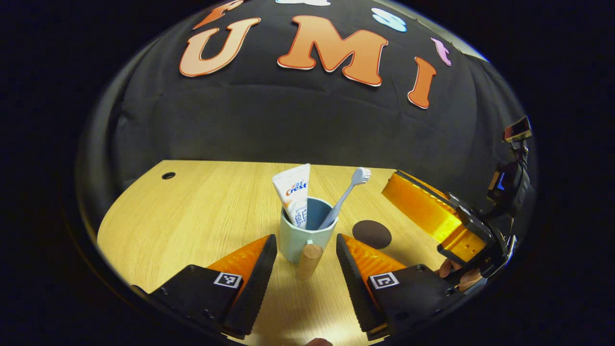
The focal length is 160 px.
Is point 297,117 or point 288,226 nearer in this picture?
point 288,226

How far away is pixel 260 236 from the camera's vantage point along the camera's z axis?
275 mm

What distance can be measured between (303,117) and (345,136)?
0.582ft

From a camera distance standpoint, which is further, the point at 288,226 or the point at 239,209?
the point at 239,209

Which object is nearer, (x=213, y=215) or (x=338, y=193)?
(x=213, y=215)

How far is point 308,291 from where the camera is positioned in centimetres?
18.0

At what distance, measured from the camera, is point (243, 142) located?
0.503 m

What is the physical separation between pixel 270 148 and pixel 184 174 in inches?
13.30

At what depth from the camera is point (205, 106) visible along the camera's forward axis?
15.37 inches

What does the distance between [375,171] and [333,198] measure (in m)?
0.320

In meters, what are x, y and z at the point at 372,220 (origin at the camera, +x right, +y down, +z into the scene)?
(0.169, 0.124, 0.359)

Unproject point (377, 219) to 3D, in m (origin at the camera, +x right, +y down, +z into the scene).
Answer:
(0.185, 0.125, 0.362)

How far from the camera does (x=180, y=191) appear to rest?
33.8cm

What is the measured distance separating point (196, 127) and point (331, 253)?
1.988ft

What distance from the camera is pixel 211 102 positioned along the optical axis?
0.387 m

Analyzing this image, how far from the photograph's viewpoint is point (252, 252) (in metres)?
0.109

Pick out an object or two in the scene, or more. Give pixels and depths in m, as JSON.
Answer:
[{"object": "bare wooden desktop", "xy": [192, 216], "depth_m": 0.273}]

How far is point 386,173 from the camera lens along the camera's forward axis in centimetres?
63.8
